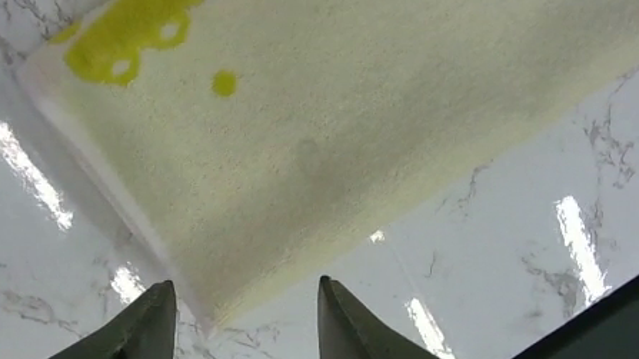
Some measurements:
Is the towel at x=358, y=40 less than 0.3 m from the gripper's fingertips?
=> Yes
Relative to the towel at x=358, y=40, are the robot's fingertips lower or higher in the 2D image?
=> Lower
